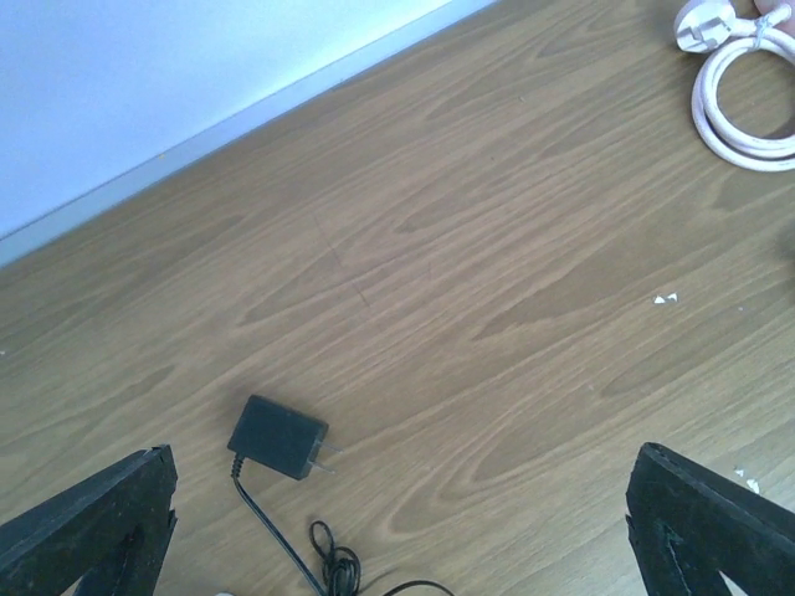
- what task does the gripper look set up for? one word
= Picking
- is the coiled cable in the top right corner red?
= No, the coiled cable in the top right is white.
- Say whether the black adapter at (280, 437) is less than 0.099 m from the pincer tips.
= no
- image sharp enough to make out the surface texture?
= Yes, it's a bit soft but the wood grain is clearly visible.
